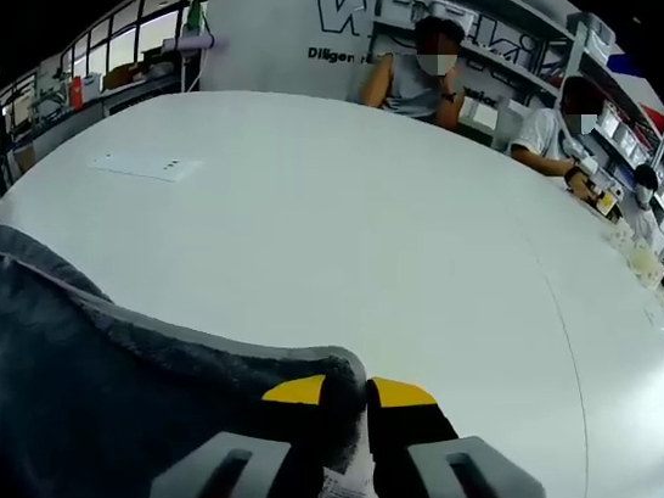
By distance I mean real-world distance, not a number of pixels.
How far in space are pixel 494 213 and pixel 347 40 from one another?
278.9 centimetres

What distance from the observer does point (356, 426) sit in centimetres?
10.1

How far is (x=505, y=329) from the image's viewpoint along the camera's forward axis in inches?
6.42

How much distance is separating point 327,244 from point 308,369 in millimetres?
111

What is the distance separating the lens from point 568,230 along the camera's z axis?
0.33 metres

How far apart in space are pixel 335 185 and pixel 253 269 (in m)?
0.15

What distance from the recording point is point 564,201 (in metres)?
0.46

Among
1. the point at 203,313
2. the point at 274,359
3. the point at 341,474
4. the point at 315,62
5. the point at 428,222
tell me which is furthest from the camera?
the point at 315,62

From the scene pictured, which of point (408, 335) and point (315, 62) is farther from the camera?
point (315, 62)

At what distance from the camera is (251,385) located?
111mm

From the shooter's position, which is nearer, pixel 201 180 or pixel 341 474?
pixel 341 474

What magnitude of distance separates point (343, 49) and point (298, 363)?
297.9cm

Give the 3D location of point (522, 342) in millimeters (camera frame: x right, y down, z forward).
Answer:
(151, 75, 154)

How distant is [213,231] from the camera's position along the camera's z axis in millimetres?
202

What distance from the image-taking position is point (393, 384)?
0.10 meters

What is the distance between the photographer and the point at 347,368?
0.12 m

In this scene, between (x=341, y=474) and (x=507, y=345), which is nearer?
(x=341, y=474)

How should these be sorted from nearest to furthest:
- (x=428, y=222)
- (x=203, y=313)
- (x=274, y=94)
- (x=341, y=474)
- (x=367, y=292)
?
1. (x=341, y=474)
2. (x=203, y=313)
3. (x=367, y=292)
4. (x=428, y=222)
5. (x=274, y=94)

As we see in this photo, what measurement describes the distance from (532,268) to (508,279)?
0.186 ft

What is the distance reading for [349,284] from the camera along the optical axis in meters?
0.18

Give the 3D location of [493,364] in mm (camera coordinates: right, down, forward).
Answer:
(111, 81, 140)

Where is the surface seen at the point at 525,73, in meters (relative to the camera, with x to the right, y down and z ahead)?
(1.506, -1.433, 1.232)

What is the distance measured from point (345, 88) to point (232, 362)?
2.92 m
